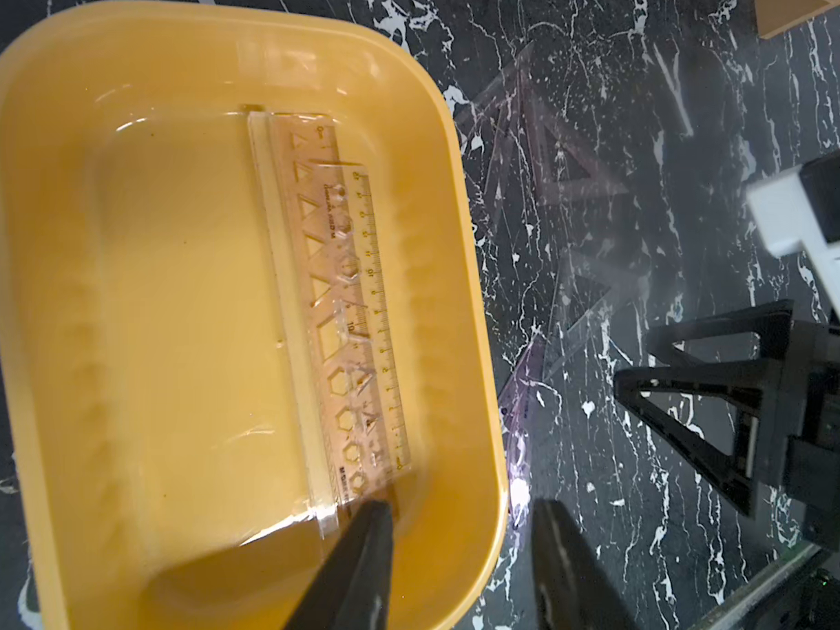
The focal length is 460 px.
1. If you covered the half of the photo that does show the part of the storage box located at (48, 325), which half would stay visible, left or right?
Right.
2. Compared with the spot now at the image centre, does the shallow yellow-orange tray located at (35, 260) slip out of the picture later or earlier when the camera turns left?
Later.
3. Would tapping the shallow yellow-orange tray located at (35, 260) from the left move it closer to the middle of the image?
Yes.
